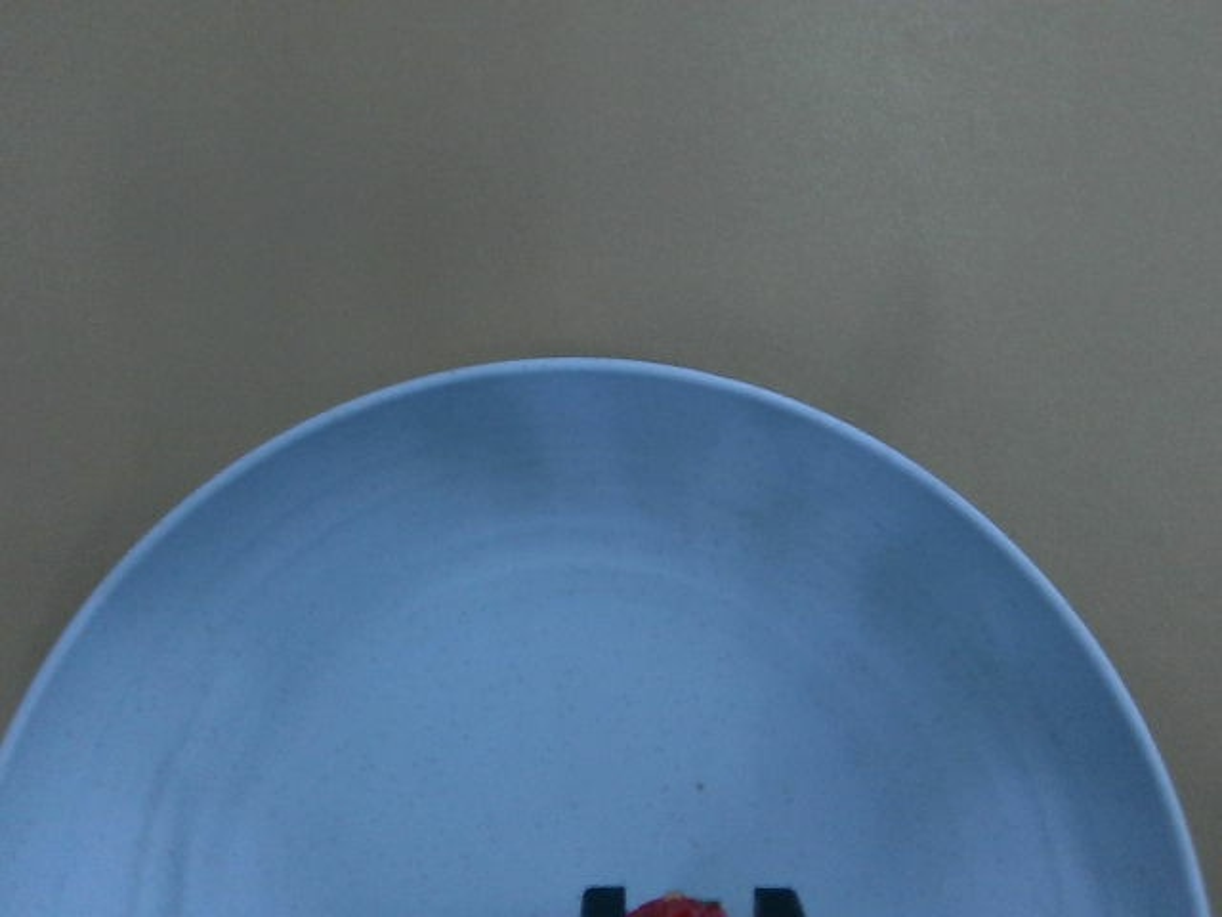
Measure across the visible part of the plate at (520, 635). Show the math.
Real span ~ 18.9 cm
Edges: (63, 638), (1089, 638)
Apparent span = 1089 - 63 = 1026 px
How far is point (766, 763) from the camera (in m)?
0.18
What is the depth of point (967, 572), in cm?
16.9
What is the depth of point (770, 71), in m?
0.21
